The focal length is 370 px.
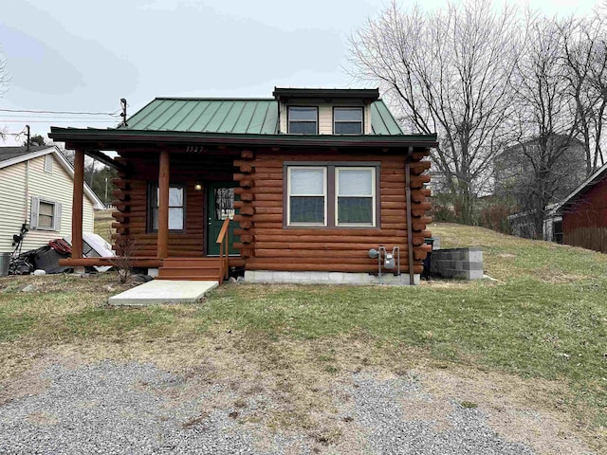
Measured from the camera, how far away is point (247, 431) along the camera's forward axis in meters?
2.37

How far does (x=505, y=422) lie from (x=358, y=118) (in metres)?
8.11

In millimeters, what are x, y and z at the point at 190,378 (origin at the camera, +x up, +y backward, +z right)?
(-1289, -3152, -966)

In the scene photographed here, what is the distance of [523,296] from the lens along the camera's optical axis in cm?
653

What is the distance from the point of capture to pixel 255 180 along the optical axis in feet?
27.2

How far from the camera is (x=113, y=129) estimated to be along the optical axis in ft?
25.3

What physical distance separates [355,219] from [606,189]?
1568 cm

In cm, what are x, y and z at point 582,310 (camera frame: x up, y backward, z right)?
(-123, -546, 413)

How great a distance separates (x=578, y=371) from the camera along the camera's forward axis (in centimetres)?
336

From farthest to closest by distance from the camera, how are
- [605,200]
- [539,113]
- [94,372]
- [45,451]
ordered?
[539,113] > [605,200] > [94,372] > [45,451]

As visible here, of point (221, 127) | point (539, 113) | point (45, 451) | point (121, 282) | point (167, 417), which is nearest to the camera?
point (45, 451)

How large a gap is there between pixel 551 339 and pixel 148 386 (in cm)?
422

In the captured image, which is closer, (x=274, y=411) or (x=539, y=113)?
(x=274, y=411)

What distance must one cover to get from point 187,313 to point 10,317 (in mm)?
2290

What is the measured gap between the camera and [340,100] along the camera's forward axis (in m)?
9.41

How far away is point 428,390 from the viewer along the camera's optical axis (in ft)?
9.81

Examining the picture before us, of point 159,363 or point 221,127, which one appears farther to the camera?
point 221,127

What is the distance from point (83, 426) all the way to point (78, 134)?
22.9ft

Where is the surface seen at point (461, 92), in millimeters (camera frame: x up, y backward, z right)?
(9036, -24734, 10558)

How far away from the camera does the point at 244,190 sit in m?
8.18

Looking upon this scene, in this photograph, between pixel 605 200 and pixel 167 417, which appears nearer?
pixel 167 417

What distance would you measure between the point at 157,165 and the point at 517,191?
20.7 m

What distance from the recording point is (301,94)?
922cm
